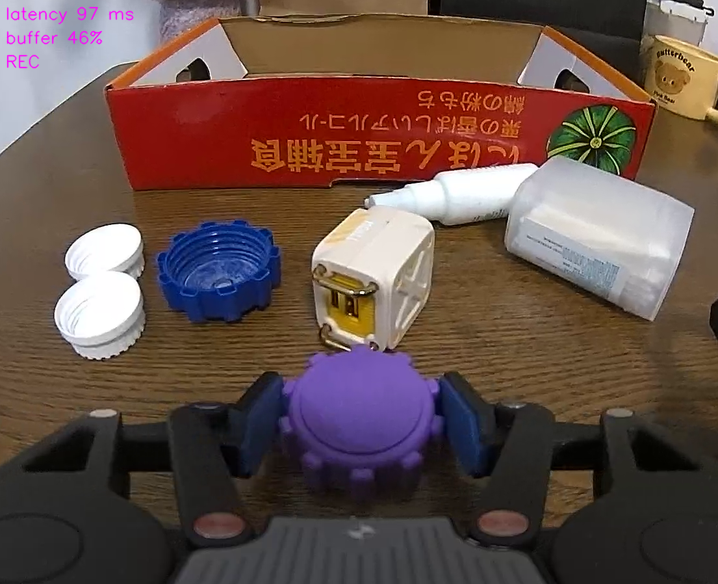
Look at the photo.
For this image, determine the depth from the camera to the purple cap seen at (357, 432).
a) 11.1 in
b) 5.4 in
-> b
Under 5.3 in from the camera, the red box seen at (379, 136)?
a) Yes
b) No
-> b
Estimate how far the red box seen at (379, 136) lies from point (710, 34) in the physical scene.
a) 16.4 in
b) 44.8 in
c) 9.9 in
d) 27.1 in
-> d
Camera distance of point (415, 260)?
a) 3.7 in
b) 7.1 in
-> b
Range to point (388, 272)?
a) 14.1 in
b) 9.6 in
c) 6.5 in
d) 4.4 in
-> c
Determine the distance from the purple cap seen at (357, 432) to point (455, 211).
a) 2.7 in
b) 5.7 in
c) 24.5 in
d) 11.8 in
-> b
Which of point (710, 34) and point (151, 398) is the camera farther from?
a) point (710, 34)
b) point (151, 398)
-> a
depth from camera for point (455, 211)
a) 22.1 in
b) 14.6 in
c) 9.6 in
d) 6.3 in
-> c
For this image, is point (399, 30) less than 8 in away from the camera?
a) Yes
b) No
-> b
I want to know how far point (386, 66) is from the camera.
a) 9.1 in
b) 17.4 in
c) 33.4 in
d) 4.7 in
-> b
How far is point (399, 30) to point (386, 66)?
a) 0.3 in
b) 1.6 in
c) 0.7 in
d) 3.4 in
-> b
